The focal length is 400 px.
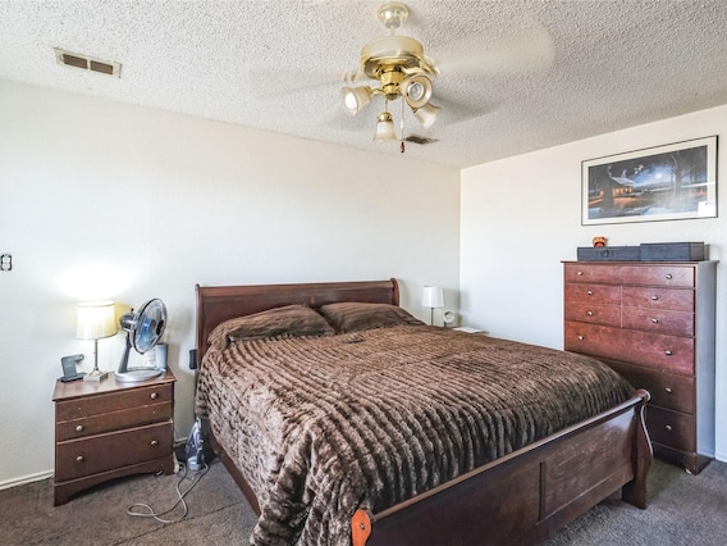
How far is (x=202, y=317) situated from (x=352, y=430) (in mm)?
2069

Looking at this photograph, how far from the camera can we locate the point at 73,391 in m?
2.37

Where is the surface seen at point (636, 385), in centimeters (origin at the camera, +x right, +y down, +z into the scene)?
(204, 84, 310)

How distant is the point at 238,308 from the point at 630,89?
3231 millimetres

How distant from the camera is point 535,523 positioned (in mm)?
1854

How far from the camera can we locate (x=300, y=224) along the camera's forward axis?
148 inches

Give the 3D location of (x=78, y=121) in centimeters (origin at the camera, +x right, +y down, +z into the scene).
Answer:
(-198, -105, 271)

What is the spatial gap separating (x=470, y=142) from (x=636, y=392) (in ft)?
8.27

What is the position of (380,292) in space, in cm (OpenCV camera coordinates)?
(18, 21, 423)

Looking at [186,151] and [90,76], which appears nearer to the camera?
[90,76]

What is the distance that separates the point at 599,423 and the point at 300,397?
5.03 ft

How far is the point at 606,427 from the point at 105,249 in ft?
11.0

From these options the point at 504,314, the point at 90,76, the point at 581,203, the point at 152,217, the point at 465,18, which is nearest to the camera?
the point at 465,18

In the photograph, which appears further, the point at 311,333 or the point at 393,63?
the point at 311,333

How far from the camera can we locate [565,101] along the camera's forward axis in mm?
2937

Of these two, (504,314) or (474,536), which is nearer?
(474,536)

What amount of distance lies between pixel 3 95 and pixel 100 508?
8.58 feet

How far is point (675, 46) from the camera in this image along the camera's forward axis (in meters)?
2.20

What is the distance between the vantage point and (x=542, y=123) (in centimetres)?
339

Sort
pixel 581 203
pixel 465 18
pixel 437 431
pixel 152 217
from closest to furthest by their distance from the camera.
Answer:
pixel 437 431
pixel 465 18
pixel 152 217
pixel 581 203

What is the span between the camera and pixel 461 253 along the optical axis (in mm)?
5060

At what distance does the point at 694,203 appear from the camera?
3.18 metres

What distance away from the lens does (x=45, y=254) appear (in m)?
2.61
